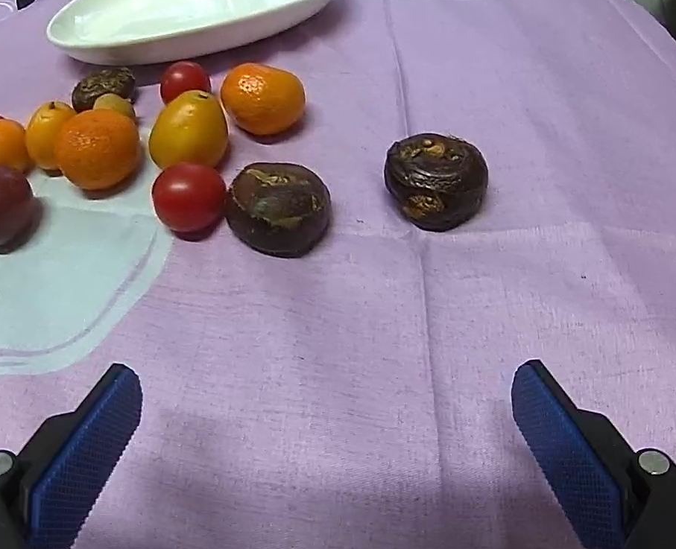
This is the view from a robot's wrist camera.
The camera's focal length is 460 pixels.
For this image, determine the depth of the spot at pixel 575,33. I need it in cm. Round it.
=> That's 29 cm.
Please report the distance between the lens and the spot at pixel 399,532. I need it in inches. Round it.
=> Estimated at 4 in.
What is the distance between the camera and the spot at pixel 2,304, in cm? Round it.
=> It's 16 cm away.
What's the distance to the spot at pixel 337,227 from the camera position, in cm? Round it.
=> 18 cm.
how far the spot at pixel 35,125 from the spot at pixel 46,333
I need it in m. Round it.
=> Looks like 0.12 m.
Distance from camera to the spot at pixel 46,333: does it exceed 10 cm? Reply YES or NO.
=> YES.
